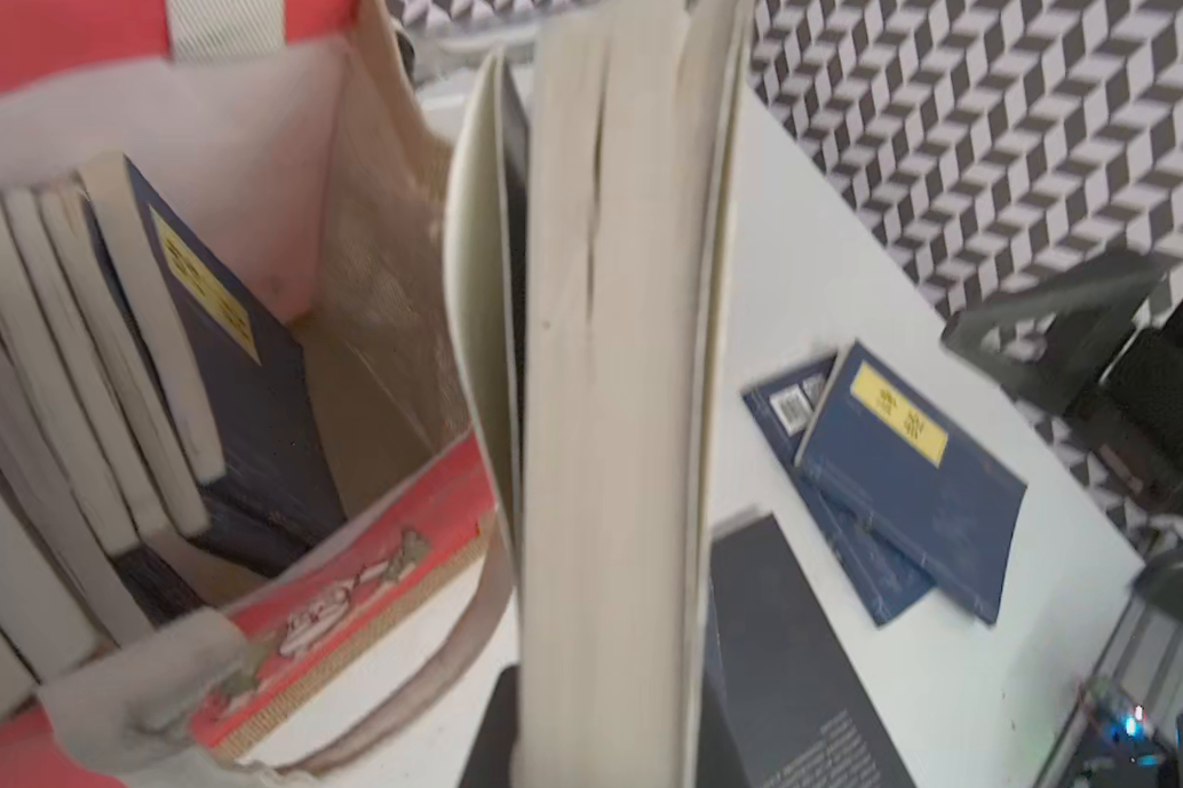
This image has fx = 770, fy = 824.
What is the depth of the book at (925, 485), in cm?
56.9
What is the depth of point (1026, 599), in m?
0.62
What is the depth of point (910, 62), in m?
0.75
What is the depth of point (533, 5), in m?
0.79
